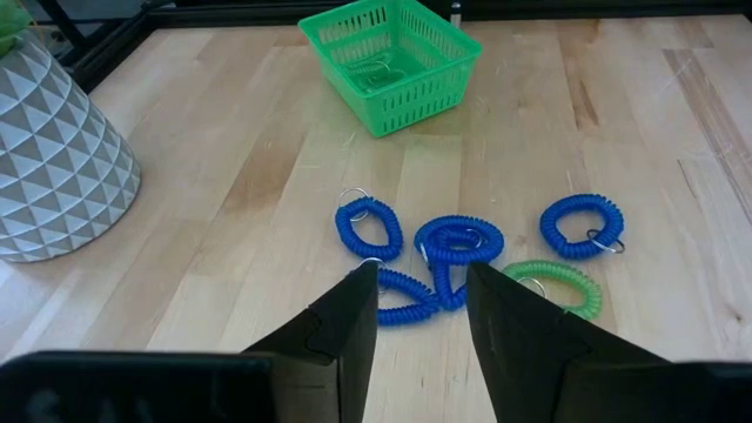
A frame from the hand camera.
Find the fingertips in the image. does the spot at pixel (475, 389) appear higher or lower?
lower
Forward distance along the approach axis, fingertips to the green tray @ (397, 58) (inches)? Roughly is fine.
14 in
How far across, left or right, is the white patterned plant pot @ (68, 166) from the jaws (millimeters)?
left 228 mm
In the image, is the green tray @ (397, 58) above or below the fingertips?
above
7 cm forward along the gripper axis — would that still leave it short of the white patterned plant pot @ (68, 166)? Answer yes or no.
yes
